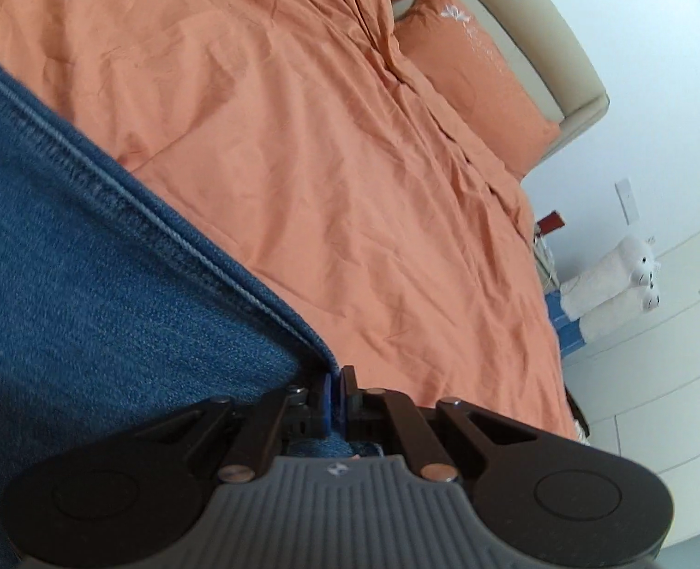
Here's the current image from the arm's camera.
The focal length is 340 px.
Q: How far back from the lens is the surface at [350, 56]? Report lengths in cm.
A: ~46.7 cm.
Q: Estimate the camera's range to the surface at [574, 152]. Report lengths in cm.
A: ~116.8 cm.
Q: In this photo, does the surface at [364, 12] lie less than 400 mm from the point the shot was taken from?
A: No.
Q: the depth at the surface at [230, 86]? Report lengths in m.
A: ~0.252 m.
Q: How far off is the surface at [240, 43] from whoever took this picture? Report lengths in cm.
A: ~30.4 cm.
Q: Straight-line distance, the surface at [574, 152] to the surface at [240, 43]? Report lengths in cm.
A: ~142.0 cm.
